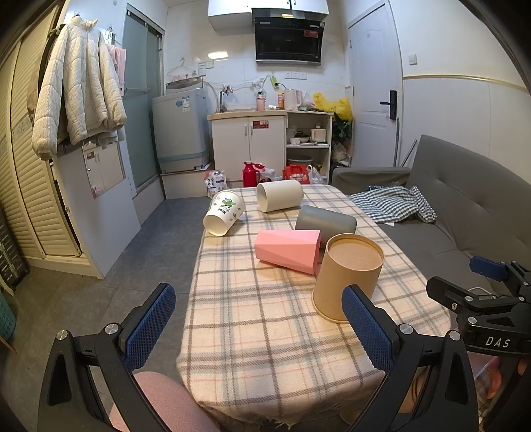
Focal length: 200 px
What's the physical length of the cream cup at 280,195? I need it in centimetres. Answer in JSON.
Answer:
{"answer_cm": 11.8}
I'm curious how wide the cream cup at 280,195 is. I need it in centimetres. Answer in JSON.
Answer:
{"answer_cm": 6.9}
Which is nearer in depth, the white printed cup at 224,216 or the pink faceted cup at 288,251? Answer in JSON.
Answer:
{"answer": "pink faceted cup"}
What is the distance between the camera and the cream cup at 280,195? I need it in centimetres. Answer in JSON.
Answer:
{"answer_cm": 47.0}
